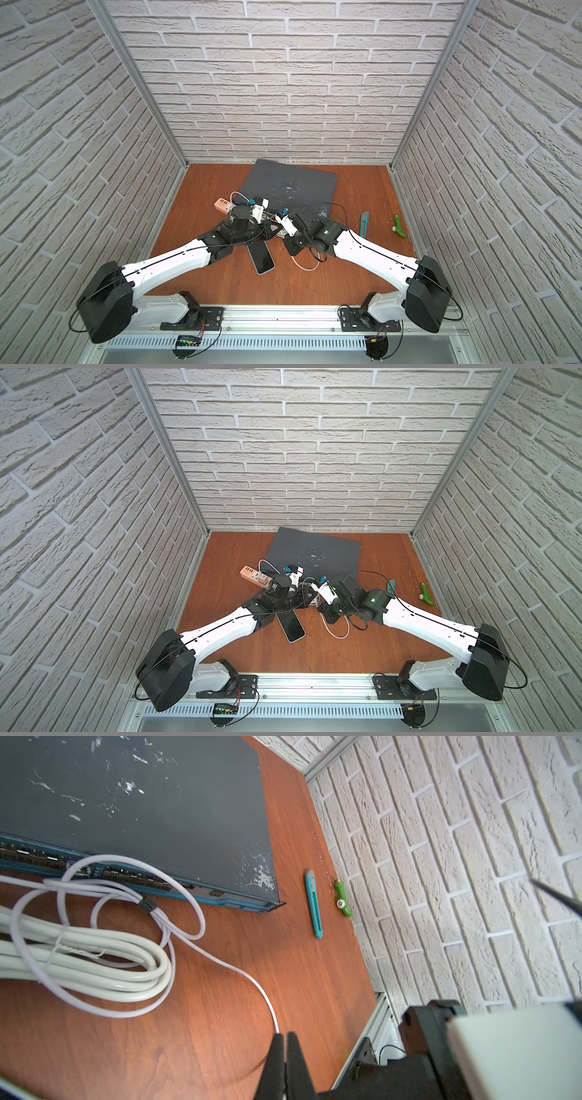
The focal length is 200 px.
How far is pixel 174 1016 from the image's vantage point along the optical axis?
8.22 inches

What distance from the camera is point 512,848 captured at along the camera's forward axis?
1.514ft

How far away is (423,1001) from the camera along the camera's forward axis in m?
0.612

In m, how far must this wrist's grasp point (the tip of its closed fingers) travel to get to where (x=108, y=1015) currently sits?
0.154

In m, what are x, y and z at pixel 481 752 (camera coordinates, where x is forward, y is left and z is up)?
(0.471, -0.450, 0.366)

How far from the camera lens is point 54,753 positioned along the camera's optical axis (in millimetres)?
156

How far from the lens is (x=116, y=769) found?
0.185 m

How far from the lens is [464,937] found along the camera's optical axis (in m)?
0.532

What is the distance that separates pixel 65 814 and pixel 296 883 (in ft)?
1.110

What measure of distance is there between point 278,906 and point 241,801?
0.154 meters

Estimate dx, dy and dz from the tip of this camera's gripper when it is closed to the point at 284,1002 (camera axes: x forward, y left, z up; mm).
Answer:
(229, 4, -71)

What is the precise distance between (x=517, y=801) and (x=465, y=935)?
296mm

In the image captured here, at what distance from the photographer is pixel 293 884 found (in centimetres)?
42.3

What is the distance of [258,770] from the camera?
1.204ft

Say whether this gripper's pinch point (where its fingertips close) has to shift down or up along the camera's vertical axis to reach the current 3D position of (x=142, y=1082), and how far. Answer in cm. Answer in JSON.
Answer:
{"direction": "down", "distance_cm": 8.1}

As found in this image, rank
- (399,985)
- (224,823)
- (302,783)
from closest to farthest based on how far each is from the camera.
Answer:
1. (224,823)
2. (302,783)
3. (399,985)

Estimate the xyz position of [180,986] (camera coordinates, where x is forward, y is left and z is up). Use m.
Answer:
(0.219, 0.115, -0.066)

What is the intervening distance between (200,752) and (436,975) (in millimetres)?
720

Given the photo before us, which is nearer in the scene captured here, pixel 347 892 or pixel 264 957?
pixel 264 957

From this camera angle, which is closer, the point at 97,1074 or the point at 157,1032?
the point at 97,1074

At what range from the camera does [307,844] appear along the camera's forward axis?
525 mm

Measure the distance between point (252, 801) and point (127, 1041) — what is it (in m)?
0.321

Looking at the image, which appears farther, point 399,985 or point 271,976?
point 399,985

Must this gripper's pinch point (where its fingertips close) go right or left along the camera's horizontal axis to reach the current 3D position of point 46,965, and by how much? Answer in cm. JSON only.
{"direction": "left", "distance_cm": 16.1}

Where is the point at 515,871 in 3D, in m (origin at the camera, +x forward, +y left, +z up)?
(0.463, -0.519, 0.108)

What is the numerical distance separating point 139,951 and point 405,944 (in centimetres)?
66.1

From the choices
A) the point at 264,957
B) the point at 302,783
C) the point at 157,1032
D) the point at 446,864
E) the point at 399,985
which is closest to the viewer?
the point at 157,1032
